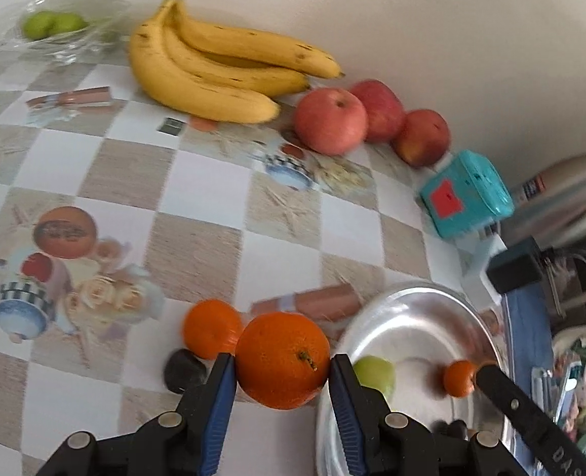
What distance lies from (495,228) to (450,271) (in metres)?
0.163

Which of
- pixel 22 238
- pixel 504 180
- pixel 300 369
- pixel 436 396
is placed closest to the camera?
pixel 300 369

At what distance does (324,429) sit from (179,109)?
28.3 centimetres

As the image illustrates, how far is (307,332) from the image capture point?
0.115m

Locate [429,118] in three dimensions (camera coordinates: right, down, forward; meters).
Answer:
(0.170, -0.154, 0.345)

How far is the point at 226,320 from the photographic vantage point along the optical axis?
16.8 centimetres

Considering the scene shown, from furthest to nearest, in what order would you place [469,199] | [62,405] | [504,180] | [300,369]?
1. [504,180]
2. [469,199]
3. [62,405]
4. [300,369]

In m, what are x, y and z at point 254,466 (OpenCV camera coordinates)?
(-0.024, 0.144, 0.158)

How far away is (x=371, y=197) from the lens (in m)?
0.313

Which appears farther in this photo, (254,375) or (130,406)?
(130,406)

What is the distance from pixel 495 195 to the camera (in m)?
0.283

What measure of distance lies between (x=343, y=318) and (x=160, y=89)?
0.838 ft

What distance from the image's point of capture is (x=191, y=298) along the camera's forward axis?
19.5 cm

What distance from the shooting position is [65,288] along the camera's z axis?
16.1cm

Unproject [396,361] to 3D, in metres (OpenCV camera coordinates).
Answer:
(0.089, 0.102, 0.237)

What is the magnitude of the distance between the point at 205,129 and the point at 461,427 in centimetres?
35.8

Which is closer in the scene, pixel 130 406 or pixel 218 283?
pixel 130 406

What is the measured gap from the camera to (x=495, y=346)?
10.16 inches

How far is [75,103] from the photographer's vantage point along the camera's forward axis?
0.225m

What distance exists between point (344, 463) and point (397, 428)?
153 mm

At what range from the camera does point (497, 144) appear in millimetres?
444

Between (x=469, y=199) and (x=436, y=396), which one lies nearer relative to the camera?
(x=436, y=396)

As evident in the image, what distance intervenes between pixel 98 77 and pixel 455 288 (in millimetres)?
455
